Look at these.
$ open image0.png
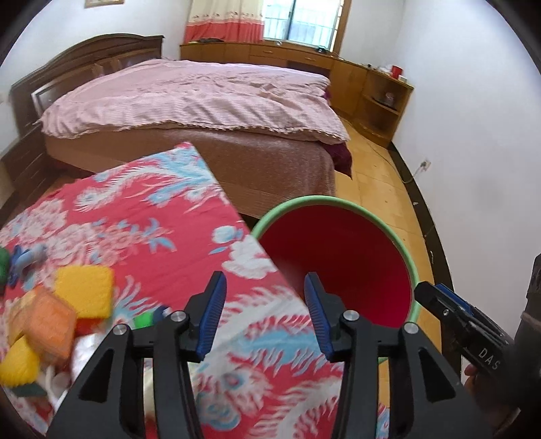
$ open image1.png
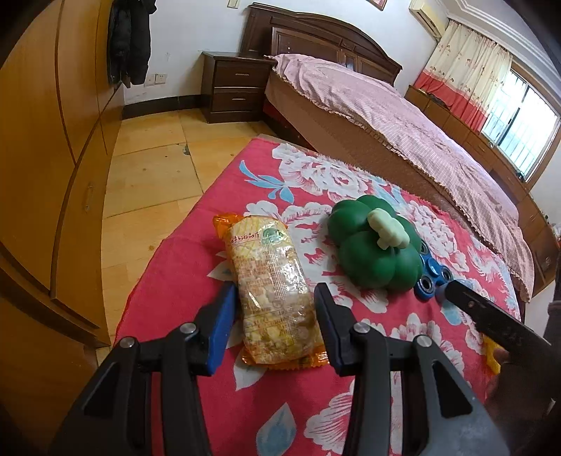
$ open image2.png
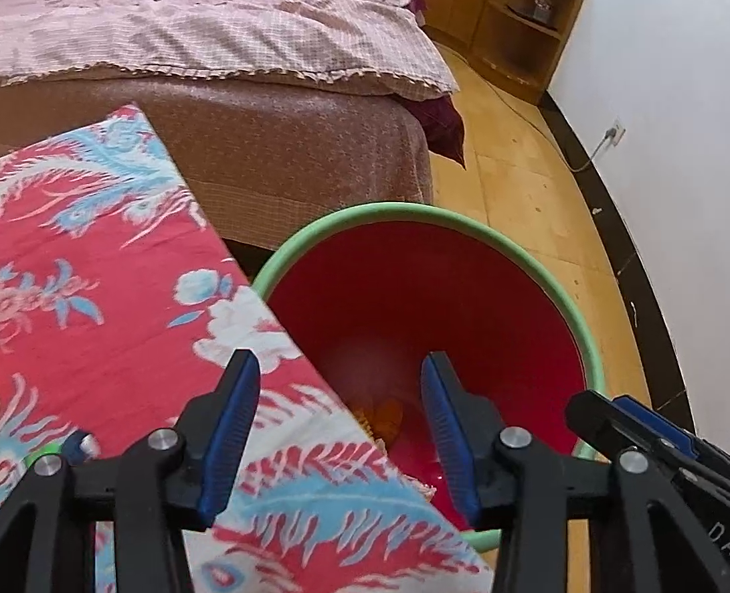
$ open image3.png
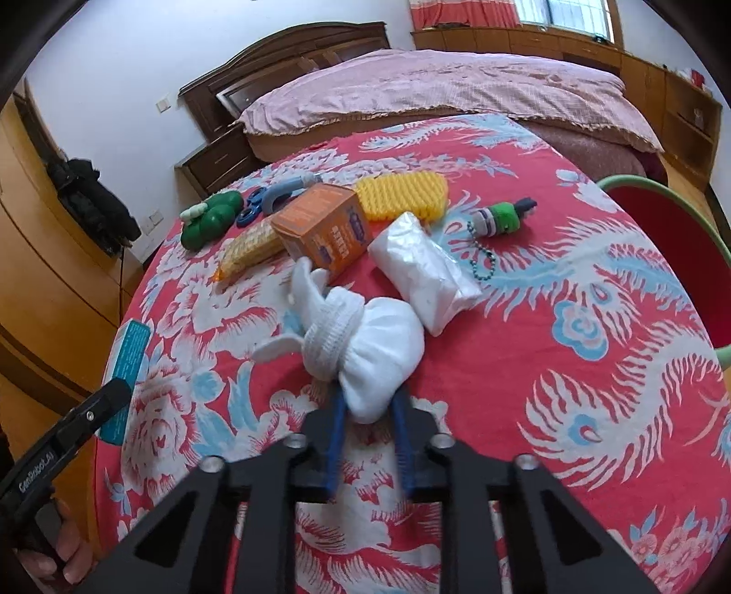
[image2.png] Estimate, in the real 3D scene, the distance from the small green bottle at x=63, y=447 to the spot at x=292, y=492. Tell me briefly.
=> Just about 9.5 cm.
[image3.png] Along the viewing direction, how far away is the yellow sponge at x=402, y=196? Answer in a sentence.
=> I'd say 19.6 cm.
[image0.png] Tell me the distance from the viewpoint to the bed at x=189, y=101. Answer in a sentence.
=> It's roughly 64.5 cm from the lens.
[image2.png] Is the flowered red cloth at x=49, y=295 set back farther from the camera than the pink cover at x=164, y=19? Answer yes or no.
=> No
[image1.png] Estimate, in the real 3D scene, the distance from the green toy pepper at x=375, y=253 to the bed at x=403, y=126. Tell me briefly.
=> ~98.6 cm
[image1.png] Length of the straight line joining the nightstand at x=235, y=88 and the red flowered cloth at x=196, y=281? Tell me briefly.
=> 150.5 cm
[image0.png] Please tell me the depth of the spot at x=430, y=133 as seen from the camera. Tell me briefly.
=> Around 114.2 cm.
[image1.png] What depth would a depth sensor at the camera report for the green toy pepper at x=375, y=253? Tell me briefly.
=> Depth: 14.1 cm.
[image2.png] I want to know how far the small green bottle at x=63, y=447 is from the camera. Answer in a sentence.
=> The depth is 12.1 cm.
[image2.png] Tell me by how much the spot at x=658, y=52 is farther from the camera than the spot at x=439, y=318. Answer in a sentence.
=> It's 62.0 cm farther away.
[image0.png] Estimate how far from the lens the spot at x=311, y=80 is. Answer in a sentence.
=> It's roughly 123.9 cm from the lens.
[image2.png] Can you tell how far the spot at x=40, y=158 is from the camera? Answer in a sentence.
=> Its depth is about 23.9 cm.
